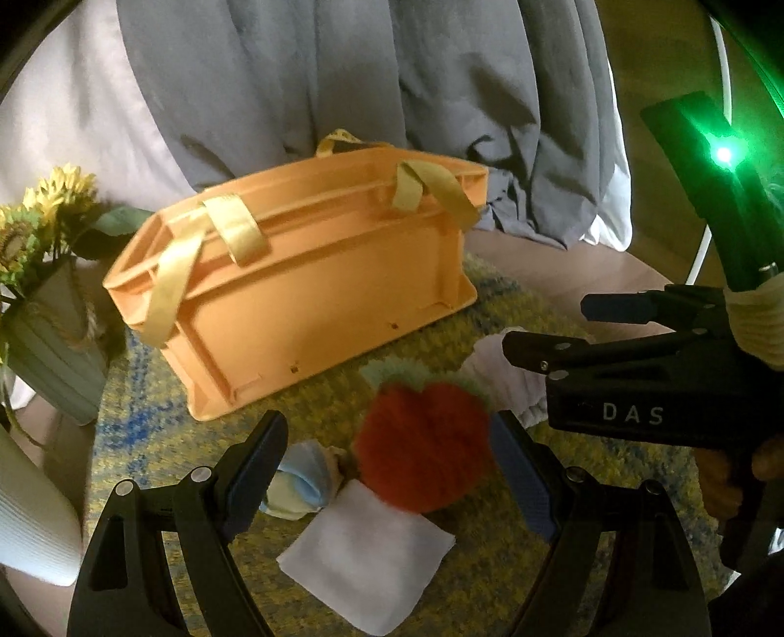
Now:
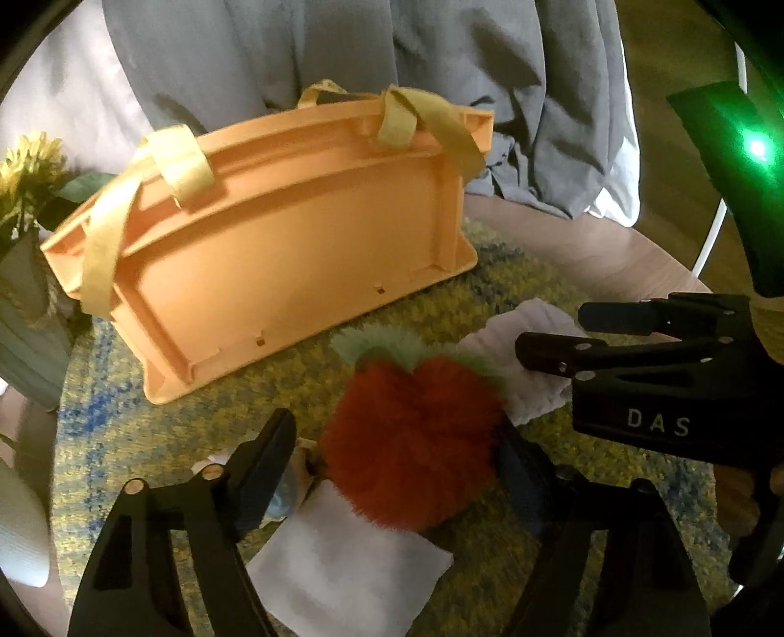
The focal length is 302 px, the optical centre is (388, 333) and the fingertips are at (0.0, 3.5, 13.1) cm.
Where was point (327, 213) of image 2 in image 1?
[351, 263]
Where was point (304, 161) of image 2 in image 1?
[332, 223]
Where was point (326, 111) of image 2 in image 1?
[346, 171]
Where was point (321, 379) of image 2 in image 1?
[347, 400]
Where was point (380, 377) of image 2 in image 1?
[397, 397]
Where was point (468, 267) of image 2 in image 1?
[469, 302]
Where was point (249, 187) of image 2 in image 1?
[290, 246]
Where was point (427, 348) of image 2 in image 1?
[433, 374]
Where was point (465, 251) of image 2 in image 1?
[466, 289]
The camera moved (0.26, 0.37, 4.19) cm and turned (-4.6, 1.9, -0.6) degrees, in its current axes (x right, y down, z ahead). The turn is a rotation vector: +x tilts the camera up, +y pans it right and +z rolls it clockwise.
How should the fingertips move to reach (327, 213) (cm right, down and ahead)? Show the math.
Match in image 1: (351, 263)
Lens distortion: too large to triangulate
Depth by eye ≈ 16.1 cm
Right of the camera ≈ -3.5 cm
Down from the camera ≈ -6.9 cm
From the fingertips = (right, down, depth) − fingertips = (-3.5, -6.9, 16.1) − (0.0, 3.5, 13.1) = (-3.5, -10.4, 3.0) cm
If I closed now, would that point be between the fingertips? no
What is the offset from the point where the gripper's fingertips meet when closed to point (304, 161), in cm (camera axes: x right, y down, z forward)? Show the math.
Match in image 1: (332, 223)
Lens distortion: too large to triangulate
Depth by eye ≈ 12.8 cm
Right of the camera ≈ -4.2 cm
Down from the camera ≈ -8.5 cm
From the fingertips = (right, down, depth) − fingertips = (-4.2, -8.5, 12.8) − (0.0, 3.5, 13.1) = (-4.2, -12.0, -0.3) cm
If I closed now, would that point be between the fingertips? no
